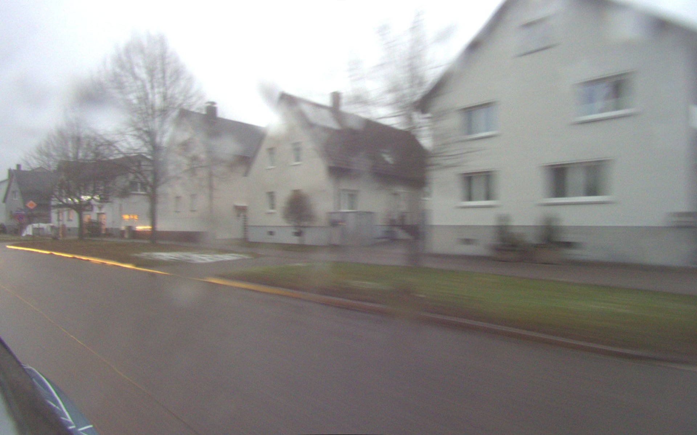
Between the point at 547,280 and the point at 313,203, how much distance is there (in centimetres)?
1290

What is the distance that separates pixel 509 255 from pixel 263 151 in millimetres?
17012

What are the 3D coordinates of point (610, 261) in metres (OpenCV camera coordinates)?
(8.44, 1.40, 11.43)

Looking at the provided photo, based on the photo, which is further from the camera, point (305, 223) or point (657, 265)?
point (305, 223)

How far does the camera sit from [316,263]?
11.9 m

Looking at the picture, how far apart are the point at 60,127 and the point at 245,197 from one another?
14.1m

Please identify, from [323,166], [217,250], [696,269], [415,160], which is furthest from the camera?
[323,166]

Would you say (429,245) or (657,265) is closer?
(657,265)

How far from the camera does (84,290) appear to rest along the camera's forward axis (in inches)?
320

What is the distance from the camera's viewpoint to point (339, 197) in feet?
69.5

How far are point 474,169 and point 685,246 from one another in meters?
6.75

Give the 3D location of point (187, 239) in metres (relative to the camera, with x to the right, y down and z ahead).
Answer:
(-11.44, 1.67, 26.61)

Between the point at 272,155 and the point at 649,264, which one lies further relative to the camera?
the point at 272,155

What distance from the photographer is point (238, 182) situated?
29826 mm

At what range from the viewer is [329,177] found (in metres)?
20.6

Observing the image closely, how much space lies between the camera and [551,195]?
1286 cm

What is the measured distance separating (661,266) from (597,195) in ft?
8.82

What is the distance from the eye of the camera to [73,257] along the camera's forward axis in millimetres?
17149

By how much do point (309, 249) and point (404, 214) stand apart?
992cm

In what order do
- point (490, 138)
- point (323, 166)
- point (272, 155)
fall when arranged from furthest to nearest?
point (272, 155) → point (323, 166) → point (490, 138)

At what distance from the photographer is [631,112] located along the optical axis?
442 inches

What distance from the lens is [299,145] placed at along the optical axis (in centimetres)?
2227

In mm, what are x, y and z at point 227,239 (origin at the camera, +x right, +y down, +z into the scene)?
(-8315, 1626, 25990)
